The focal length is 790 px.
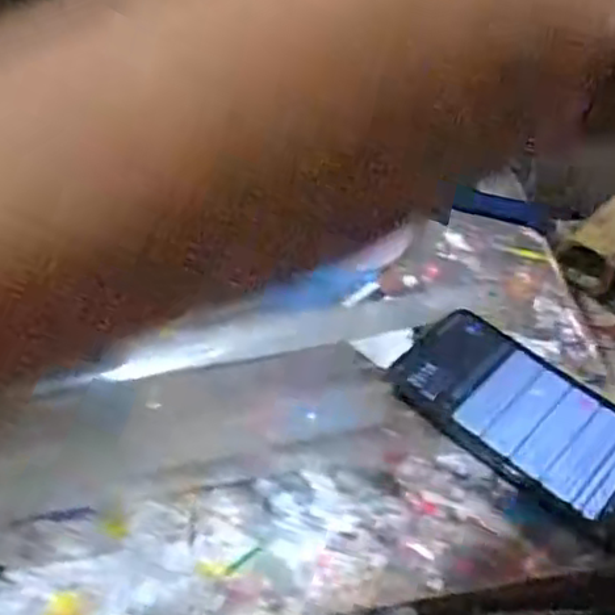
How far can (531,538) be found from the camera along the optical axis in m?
0.394

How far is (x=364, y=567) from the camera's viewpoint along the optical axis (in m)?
0.398

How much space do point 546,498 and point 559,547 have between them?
2.4 cm

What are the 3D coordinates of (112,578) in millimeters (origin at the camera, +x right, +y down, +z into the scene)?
(-87, 123, 403)

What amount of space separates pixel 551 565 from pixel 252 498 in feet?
0.498

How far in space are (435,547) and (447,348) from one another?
4.60 inches

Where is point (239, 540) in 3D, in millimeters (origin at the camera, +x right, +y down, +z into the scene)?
(-30, 112, 411)

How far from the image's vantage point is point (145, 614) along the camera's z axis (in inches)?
15.42

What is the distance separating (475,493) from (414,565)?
0.048 metres

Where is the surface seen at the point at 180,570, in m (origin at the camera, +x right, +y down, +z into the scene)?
(-0.056, 0.122, 0.403)

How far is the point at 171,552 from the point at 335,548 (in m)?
0.079

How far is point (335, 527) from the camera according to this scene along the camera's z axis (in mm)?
411

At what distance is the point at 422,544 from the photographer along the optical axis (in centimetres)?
40.0

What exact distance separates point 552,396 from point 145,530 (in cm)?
22.3

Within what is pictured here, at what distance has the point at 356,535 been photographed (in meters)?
0.408

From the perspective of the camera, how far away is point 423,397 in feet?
1.475

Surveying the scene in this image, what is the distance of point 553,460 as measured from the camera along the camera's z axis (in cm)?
41.4

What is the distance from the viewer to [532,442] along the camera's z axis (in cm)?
42.1
